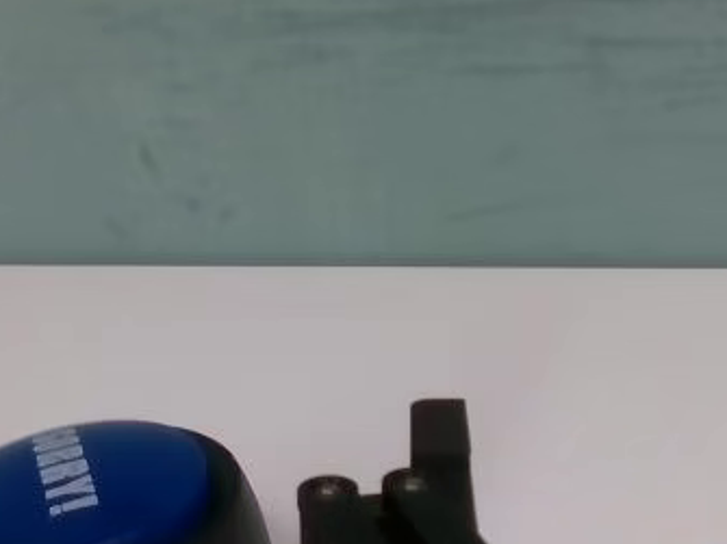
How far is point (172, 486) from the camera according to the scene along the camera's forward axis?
300mm

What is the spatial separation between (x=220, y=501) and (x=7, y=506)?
4.6 cm

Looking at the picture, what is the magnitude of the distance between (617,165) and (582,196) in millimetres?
18

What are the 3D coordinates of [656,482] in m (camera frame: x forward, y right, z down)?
(0.348, 0.078, 0.056)

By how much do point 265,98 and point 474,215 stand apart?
9.3 centimetres

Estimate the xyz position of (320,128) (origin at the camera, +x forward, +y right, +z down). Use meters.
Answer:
(0.511, -0.017, -0.056)

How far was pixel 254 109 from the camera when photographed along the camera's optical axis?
0.516 meters

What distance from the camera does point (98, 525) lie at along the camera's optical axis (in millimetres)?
285

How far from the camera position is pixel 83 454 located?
12.06 inches

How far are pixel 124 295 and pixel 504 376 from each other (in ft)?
0.581

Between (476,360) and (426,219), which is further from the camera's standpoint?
(426,219)

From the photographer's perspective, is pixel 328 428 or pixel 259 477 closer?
pixel 259 477

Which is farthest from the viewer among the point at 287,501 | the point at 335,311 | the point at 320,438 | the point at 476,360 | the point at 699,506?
the point at 335,311

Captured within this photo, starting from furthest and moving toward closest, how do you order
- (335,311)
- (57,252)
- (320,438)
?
(57,252) > (335,311) > (320,438)

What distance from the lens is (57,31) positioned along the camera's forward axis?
52.7 centimetres

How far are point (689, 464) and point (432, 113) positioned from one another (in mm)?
190

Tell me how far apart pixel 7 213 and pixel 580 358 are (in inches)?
10.66

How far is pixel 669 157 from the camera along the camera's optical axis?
0.476 m

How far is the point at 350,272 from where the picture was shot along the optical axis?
1.713 feet

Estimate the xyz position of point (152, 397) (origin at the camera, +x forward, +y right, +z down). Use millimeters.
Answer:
(433, -69, 41)

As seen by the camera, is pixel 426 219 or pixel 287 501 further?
pixel 426 219

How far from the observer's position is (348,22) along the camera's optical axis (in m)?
0.491

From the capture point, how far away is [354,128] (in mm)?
506
